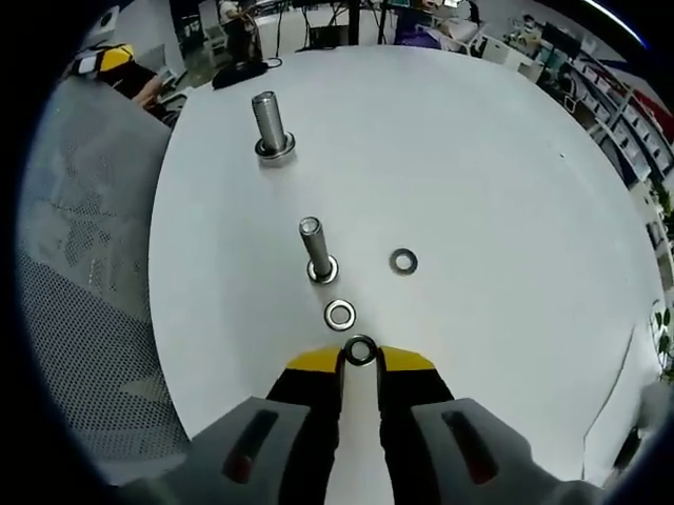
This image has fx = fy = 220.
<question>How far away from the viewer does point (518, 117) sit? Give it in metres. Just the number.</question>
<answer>0.269</answer>
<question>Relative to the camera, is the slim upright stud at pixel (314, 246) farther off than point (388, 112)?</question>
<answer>No</answer>
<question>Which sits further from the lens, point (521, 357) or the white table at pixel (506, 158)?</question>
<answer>white table at pixel (506, 158)</answer>
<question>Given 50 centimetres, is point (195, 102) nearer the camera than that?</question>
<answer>Yes</answer>
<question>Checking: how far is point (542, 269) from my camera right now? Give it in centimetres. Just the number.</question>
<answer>14.9</answer>
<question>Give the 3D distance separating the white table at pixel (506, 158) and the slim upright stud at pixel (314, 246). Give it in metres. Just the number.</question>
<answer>0.258</answer>
